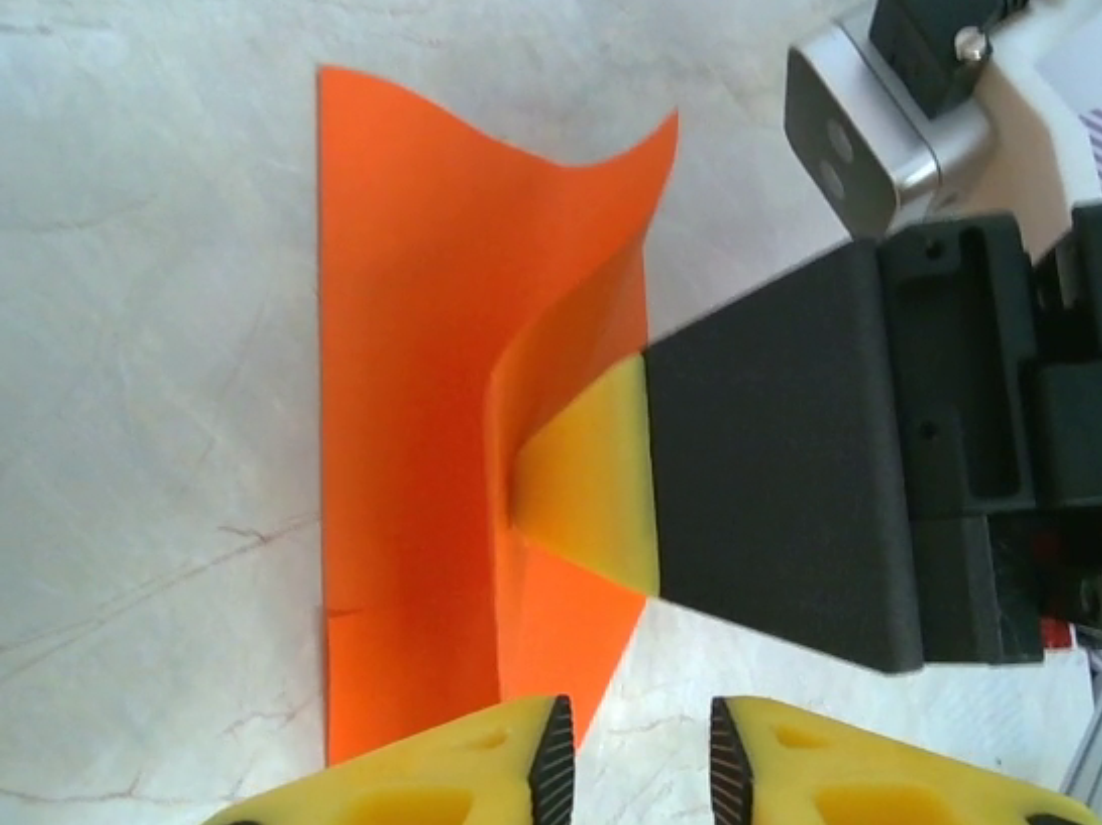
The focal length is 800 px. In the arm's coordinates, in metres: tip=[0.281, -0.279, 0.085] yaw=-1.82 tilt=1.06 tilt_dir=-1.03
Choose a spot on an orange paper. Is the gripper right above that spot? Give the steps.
Orange paper: at (481, 287)
Spot straight below the gripper: (326, 697)
Gap right in the picture ~ 0.027 m
Gap up in the picture ~ 0.081 m
Picture right, in the arm's axes = (cos(yaw), sin(yaw)) = (cos(-1.82), sin(-1.82)) = (-0.247, -0.969)
Picture up, in the arm's axes = (-sin(yaw), cos(yaw)) = (0.969, -0.247)
Move = gap right * picture right + gap up * picture up = 0.027 * (-0.247, -0.969) + 0.081 * (0.969, -0.247) = (0.072, -0.046) m
New position = tip + move = (0.281, -0.279) + (0.072, -0.046) = (0.353, -0.325) m
Distance to move = sqrt(0.072**2 + (-0.046)**2) = 0.085 m
Lined up (within 0.02 m)? 0.085 >= 0.02, so no
